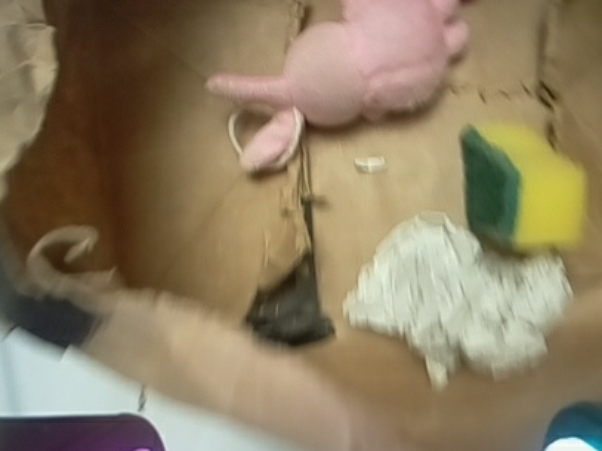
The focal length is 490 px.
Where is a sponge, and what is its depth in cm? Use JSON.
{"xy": [525, 187], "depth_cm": 15.3}
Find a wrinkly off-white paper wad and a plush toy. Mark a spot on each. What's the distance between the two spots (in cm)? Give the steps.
Wrinkly off-white paper wad: at (459, 294), depth ≈ 15.7 cm
Plush toy: at (369, 64), depth ≈ 17.3 cm
Difference in the image plane ≈ 8.7 cm
Depth difference = 17.3 - 15.7 = 1.6 cm
Distance = √(difference in the image plane² + depth difference²) = √(8.7² + 1.6²) = 8.8 cm
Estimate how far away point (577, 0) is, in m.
0.20
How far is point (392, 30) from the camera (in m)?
0.17
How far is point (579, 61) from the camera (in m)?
0.20
